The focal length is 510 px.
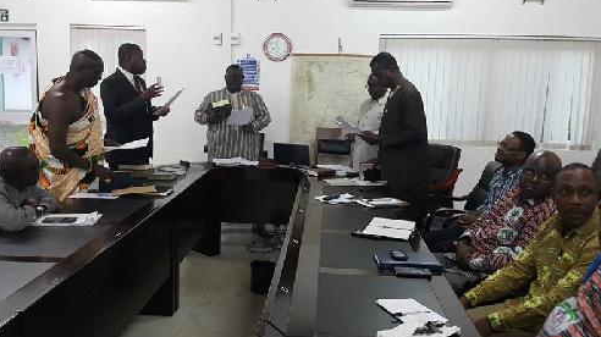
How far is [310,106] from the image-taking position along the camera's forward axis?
5544 millimetres

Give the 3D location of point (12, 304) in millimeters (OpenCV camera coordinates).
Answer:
(-788, 373, 1406)

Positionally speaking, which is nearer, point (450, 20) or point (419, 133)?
point (419, 133)

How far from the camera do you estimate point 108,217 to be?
2.34 meters

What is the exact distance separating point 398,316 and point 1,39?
5.93 meters

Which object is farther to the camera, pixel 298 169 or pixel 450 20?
pixel 450 20

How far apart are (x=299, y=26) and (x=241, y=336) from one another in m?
3.60

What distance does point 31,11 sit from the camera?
5.55 meters

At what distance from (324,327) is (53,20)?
541cm

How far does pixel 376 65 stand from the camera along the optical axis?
3.32 meters

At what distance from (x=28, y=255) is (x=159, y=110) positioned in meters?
2.42

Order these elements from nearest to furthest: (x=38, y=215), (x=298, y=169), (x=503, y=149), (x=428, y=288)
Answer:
1. (x=428, y=288)
2. (x=38, y=215)
3. (x=503, y=149)
4. (x=298, y=169)

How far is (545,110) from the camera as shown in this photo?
5.40m

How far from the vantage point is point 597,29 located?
521 cm

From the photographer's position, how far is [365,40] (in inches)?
214

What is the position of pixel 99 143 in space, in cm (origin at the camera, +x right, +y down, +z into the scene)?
(-121, -15, 308)

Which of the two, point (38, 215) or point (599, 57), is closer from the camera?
point (38, 215)

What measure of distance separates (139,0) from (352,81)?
2.45 meters

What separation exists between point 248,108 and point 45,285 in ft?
9.92

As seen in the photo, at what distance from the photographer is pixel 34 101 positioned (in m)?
5.77

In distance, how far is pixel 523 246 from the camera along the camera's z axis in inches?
91.1

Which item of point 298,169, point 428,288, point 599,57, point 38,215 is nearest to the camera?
point 428,288

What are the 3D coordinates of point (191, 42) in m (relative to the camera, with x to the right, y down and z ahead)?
(-1.19, -1.38, 5.53)
